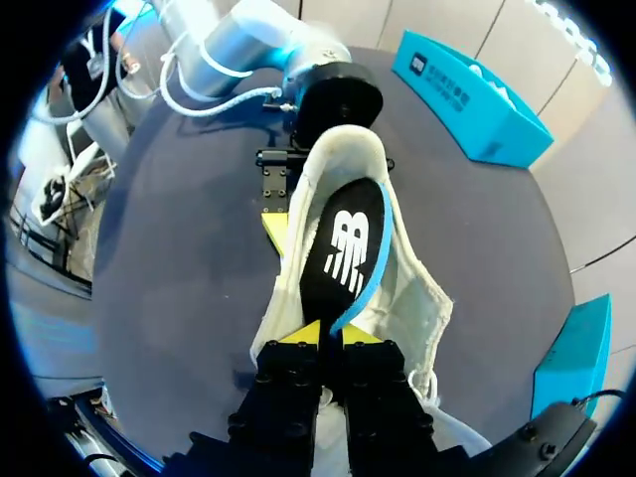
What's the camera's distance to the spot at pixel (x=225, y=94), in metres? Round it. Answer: 0.23m.
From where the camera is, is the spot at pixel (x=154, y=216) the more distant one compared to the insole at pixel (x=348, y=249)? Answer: Yes.
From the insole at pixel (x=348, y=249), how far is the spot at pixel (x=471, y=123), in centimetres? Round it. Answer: 36cm.
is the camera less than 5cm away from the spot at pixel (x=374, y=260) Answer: No.
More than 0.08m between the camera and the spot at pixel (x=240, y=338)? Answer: Yes.
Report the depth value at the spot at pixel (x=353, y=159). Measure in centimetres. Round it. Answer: 11cm.
